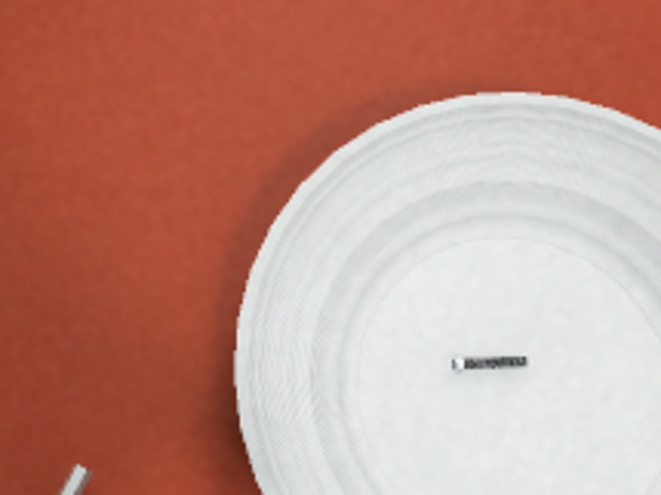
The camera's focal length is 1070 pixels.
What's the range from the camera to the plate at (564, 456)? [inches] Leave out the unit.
10.9

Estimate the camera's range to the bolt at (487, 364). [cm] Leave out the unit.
28.0

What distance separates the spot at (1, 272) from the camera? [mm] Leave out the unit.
277

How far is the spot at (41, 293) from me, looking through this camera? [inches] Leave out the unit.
10.9

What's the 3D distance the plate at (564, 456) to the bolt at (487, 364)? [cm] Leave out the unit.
3.1

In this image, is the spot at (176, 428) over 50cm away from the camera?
nope

